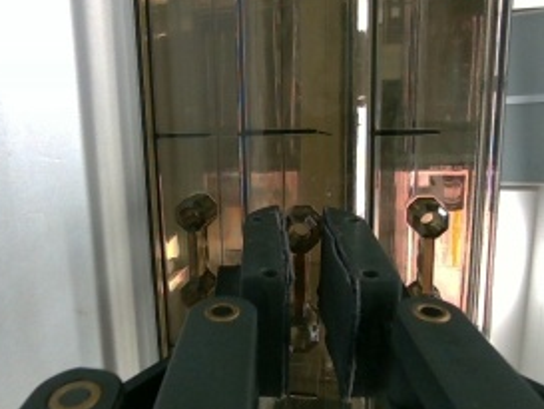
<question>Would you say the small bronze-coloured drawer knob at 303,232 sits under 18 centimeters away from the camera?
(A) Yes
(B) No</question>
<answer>(A)</answer>
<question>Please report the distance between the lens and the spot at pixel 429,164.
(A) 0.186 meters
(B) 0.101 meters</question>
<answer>(B)</answer>
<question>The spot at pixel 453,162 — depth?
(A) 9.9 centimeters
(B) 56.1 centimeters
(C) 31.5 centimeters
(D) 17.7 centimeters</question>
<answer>(A)</answer>
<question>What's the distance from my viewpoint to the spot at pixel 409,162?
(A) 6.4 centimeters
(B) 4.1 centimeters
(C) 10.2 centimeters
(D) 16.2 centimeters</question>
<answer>(C)</answer>
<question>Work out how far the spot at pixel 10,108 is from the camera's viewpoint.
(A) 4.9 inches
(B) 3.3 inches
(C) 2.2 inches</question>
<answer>(B)</answer>
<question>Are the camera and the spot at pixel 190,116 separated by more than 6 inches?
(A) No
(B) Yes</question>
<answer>(A)</answer>
